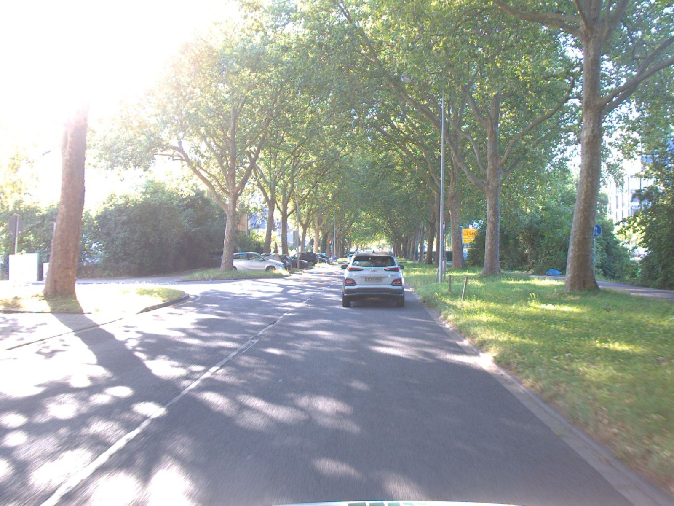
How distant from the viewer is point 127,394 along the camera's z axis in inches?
291

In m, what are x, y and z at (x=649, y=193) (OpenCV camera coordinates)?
(13.23, -2.39, 28.21)

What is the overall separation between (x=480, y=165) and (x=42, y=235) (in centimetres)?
2584

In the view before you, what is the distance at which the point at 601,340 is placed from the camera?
33.3 feet

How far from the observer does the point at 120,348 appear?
11016mm

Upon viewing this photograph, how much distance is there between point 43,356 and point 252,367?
3412mm

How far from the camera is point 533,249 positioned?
4753 centimetres

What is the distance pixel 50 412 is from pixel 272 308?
40.2 feet

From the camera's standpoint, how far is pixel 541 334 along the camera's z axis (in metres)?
11.2

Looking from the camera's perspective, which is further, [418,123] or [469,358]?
[418,123]

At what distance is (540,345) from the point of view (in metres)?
9.60

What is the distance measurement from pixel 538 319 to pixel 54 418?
9.18 m

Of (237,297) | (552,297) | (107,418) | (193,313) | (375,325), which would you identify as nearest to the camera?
(107,418)

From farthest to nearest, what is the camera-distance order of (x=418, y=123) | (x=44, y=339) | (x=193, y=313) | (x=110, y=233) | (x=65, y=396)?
1. (x=418, y=123)
2. (x=110, y=233)
3. (x=193, y=313)
4. (x=44, y=339)
5. (x=65, y=396)

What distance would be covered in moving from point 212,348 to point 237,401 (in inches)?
161

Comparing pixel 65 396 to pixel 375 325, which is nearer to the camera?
pixel 65 396

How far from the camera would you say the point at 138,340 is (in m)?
11.9

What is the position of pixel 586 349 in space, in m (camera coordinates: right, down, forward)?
(3.50, 1.29, 9.41)

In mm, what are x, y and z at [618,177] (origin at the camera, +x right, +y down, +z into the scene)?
(15839, -4064, 37633)

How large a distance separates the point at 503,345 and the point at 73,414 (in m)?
6.07

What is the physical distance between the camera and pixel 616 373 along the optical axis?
737 cm

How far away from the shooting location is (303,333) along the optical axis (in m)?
12.7

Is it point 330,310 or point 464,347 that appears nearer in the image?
point 464,347
